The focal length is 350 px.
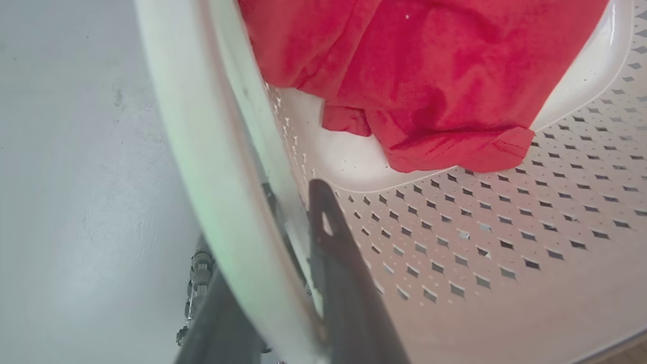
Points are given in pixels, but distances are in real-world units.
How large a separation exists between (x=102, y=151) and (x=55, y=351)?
0.996 feet

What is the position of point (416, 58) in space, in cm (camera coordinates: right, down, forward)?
(5.5, -7.4, 20.8)

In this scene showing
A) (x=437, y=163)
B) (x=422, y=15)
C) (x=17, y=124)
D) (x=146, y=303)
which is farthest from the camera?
(x=146, y=303)

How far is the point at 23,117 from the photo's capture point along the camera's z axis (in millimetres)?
369

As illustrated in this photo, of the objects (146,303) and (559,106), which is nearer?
(559,106)

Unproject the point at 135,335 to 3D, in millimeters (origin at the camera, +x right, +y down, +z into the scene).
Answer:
(-272, 223, 492)

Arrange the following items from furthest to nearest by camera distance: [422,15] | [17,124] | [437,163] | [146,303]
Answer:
[146,303], [17,124], [437,163], [422,15]

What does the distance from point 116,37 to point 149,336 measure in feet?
1.348

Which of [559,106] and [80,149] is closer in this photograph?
[559,106]

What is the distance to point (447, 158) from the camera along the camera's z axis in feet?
0.817

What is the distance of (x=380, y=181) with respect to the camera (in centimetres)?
27.9

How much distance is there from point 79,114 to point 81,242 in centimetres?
16.6

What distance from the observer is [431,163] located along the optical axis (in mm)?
254

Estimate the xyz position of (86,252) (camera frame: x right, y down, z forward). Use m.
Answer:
(-0.309, 0.091, 0.436)

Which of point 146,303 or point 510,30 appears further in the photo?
point 146,303

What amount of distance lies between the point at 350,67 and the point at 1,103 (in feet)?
1.336

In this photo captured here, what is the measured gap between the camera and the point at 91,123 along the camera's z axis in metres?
0.391

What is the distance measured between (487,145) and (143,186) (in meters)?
0.389

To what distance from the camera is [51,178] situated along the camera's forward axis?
39.8 cm

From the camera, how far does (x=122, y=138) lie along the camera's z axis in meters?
0.406

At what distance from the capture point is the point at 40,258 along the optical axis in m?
0.422

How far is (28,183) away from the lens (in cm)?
39.3

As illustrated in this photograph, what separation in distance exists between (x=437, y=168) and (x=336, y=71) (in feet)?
0.368
